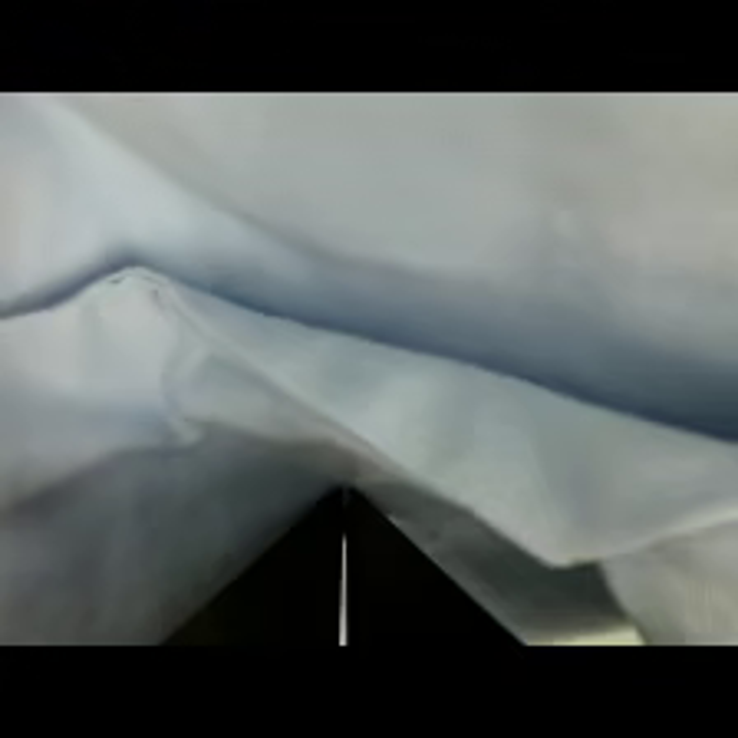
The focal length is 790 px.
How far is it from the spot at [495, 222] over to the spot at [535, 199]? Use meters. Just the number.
0.008
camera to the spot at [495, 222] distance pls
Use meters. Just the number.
0.145
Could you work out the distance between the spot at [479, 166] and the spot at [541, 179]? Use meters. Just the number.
0.012
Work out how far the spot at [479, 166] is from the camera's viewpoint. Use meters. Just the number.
0.143
